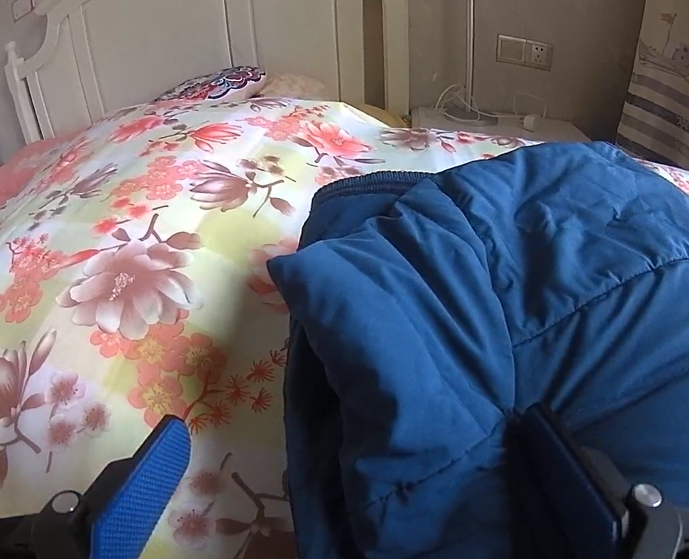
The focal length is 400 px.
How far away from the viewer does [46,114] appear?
1.177 meters

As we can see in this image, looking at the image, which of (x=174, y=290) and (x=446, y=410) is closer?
(x=446, y=410)

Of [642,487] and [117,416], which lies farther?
[117,416]

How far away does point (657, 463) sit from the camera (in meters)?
0.074

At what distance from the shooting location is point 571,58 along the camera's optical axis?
3.016 feet

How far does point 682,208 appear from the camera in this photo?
135mm

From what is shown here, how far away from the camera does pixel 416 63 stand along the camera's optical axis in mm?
1023

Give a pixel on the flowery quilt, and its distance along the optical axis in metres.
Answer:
(111,270), 0.212 metres

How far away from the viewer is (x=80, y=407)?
151mm

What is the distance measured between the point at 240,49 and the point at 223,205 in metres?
1.000

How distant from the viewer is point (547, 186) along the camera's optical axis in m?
0.151

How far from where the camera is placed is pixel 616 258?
0.388ft

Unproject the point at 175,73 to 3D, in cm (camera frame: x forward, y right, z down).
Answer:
(107.5, -54.1, -66.9)

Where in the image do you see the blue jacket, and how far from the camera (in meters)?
[581,334], 0.105 meters

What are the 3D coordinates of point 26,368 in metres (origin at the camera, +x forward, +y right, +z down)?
(0.160, -0.172, 0.044)

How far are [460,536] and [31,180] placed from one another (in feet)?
1.729

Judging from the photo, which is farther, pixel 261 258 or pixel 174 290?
pixel 261 258

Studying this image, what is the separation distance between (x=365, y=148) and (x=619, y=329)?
36.8cm
